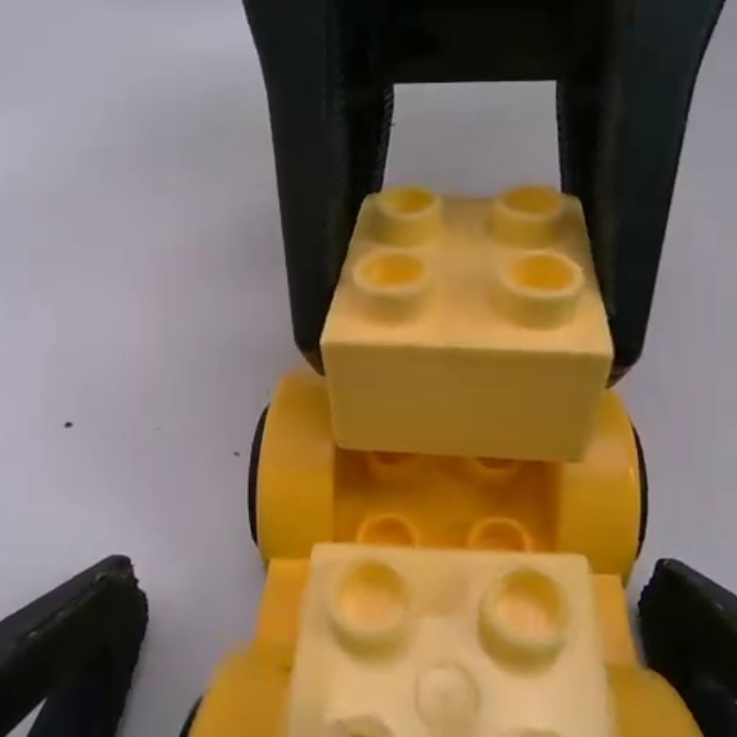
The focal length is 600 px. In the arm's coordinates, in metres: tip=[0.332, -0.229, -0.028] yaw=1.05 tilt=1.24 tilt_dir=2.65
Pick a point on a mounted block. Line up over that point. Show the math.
Mounted block: pixel (442, 614)
Going straight down, the gripper lands at: (389, 591)
Gap right in the picture ≈ 0.008 m
Gap up in the picture ≈ -0.015 m
Picture right, in the arm's axes = (cos(yaw), sin(yaw)) = (cos(1.05), sin(1.05)) = (0.498, 0.867)
Picture up, in the arm's axes = (-sin(yaw), cos(yaw)) = (-0.867, 0.498)
Move = gap right · picture right + gap up · picture up = 0.008 · (0.498, 0.867) + (-0.015) · (-0.867, 0.498) = (0.017, -0.001) m
New position = tip + move = (0.332, -0.229) + (0.017, -0.001) = (0.349, -0.230) m
Distance to move = √(0.017² + (-0.001)²) = 0.017 m
Lined up before moving (within 0.02 m)? 0.017 < 0.02, so yes
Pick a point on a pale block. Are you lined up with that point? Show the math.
Pale block: pixel (467, 407)
Going straight down, the gripper lands at: (389, 591)
Gap right in the picture ≈ 0.013 m
Gap up in the picture ≈ 0.007 m
Picture right, in the arm's axes = (cos(yaw), sin(yaw)) = (cos(1.05), sin(1.05)) = (0.498, 0.867)
Picture up, in the arm's axes = (-sin(yaw), cos(yaw)) = (-0.867, 0.498)
Move = gap right · picture right + gap up · picture up = 0.013 · (0.498, 0.867) + 0.007 · (-0.867, 0.498) = (0.000, 0.015) m
New position = tip + move = (0.332, -0.229) + (0.000, 0.015) = (0.332, -0.214) m
Distance to move = √(0.000² + 0.015²) = 0.015 m
Lined up (within 0.02 m)? 0.015 < 0.02, so yes
